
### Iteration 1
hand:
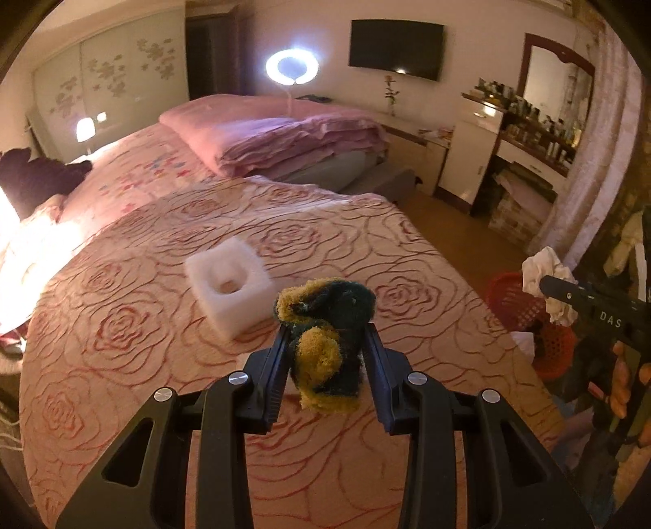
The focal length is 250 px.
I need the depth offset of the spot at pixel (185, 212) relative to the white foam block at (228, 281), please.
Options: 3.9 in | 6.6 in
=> 6.6 in

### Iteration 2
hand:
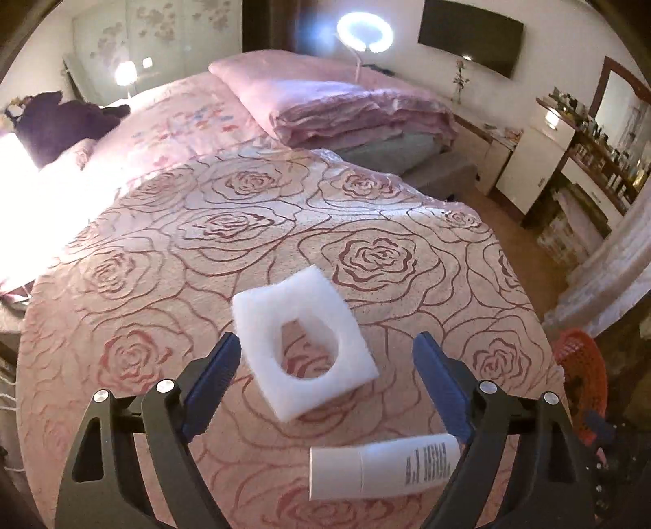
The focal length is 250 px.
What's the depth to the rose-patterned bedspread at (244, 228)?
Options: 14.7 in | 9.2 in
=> 9.2 in
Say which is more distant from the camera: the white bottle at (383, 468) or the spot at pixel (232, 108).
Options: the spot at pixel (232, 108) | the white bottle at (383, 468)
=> the spot at pixel (232, 108)
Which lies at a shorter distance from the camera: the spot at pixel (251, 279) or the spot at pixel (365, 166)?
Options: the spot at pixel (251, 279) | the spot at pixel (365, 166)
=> the spot at pixel (251, 279)
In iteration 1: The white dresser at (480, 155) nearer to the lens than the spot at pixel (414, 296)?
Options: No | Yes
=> No
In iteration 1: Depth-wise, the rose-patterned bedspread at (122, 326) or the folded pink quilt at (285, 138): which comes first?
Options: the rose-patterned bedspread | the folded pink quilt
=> the rose-patterned bedspread
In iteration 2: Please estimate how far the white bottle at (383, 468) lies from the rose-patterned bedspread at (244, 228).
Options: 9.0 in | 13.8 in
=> 9.0 in
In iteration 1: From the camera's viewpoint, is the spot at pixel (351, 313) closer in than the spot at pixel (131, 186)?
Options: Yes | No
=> Yes
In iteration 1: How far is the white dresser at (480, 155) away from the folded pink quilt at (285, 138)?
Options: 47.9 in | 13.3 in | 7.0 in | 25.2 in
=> 47.9 in
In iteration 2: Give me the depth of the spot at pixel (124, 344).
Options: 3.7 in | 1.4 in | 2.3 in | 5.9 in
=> 5.9 in
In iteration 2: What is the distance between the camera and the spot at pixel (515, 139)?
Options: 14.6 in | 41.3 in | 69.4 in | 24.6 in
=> 41.3 in
